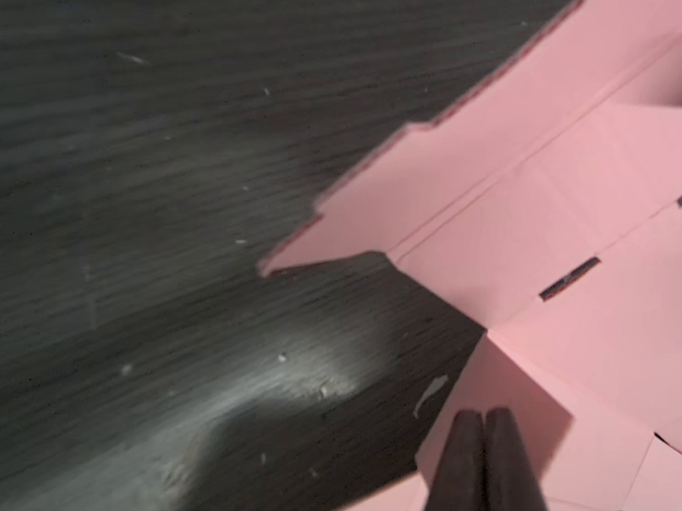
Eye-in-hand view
Q: Pick the farther one: the surface at (91, 95) or the surface at (299, 399).
A) the surface at (91, 95) B) the surface at (299, 399)
A: B)
Q: What's the range from the camera to the surface at (625, 131)?
A) 89mm B) 39mm C) 59mm
A: A)
Q: Range to the surface at (578, 351)?
A) 255mm B) 773mm C) 444mm D) 147mm
A: D)
